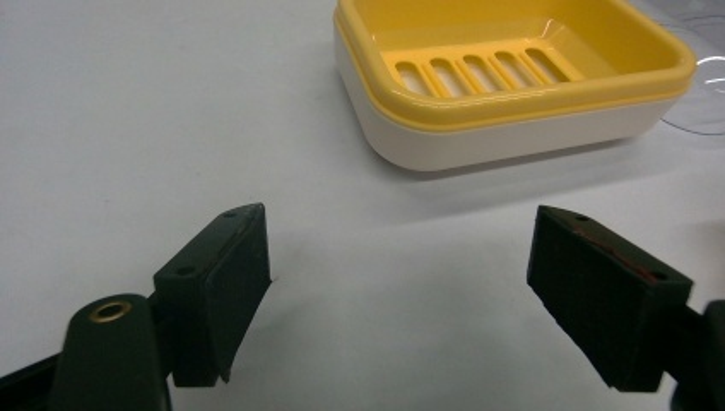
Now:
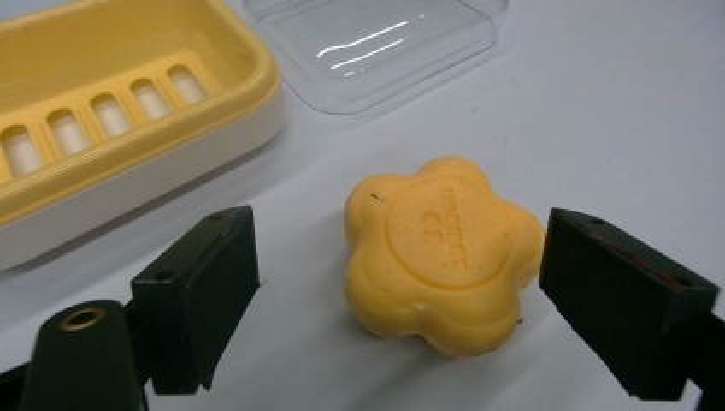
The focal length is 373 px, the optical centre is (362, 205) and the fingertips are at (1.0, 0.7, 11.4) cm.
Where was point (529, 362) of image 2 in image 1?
out of view
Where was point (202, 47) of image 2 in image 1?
[563, 38]
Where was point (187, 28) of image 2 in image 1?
[551, 19]
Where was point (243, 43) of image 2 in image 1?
[657, 40]
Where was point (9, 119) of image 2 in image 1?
[402, 55]
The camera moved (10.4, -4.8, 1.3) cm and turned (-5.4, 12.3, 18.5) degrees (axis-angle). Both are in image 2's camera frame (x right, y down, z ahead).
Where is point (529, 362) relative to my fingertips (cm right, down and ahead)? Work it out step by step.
Same point in image 1: out of view, so can't triangulate
Estimated depth ≈ 12.3 cm
Right of the camera = (x − centre x) × depth / focal length = (529 − 362) × 12.3 / 373 = 5.5 cm
Down from the camera = (y − centre y) × depth / focal length = (362 − 205) × 12.3 / 373 = 5.2 cm
Offset = (right, down, depth) − fingertips = (5.5, 5.2, 12.3) − (1.0, 0.7, 11.4) = (4.5, 4.5, 0.9) cm
Between the fingers? no
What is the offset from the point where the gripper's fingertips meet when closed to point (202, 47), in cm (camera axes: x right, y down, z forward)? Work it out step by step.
Same point in image 1: (563, 38)
Lens distortion: small
Without the rotation = (563, 38) rotated by (5.4, -12.3, -18.5) degrees = (413, -34)
Parallax in x = 413 − 202 = 211 px
Pixels from centre = 413 − 362 = 51 px
Depth = (focal length × move right − pixels from centre × move ahead) / parallax = (373 × 10.4 − 51 × 1.3) / 211 = (3879.2 − 66.3) / 211 = 3812.9 / 211 = 18.1 cm
Right of the camera ≈ -7.9 cm
Down from the camera ≈ -7.8 cm
Offset = (right, down, depth) − fingertips = (-7.9, -7.8, 18.1) − (1.0, 0.7, 11.4) = (-8.9, -8.5, 6.7) cm
Between the fingers? no
